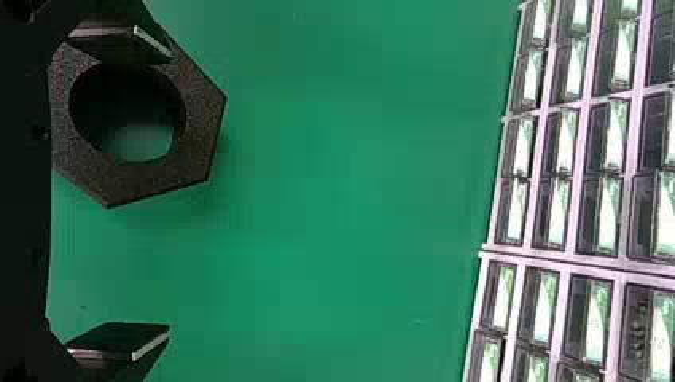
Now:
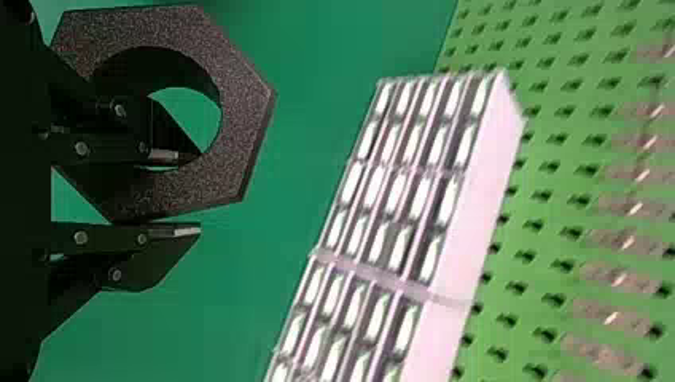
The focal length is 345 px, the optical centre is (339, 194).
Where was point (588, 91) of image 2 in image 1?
out of view
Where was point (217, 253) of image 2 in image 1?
[364, 269]
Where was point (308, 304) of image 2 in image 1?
[499, 330]
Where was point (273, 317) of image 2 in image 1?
[448, 353]
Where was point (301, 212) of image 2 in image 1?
[460, 197]
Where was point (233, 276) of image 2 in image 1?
[389, 299]
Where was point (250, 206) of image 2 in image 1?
[396, 194]
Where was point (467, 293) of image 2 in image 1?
out of view
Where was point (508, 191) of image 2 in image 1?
out of view
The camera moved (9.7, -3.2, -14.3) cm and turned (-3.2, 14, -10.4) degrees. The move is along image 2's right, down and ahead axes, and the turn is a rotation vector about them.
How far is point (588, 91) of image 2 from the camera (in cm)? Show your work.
Match in image 1: out of view, so can't triangulate
Depth: about 54.3 cm
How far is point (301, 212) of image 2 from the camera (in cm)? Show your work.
Match in image 1: (460, 197)
Lens distortion: small
With the camera's turn undone = (460, 197) rotated by (3.2, -14, 10.4) degrees = (371, 191)
Disparity in x = 371 - 301 = 70 px
Pixels from centre = 371 - 339 = 32 px
Depth = (focal length * move right - pixels from centre * move ahead) / disparity = (345 * 9.7 - 32 * (-14.3)) / 70 = (3346.5 - (-457.6)) / 70 = 3804.1 / 70 = 54.3 cm
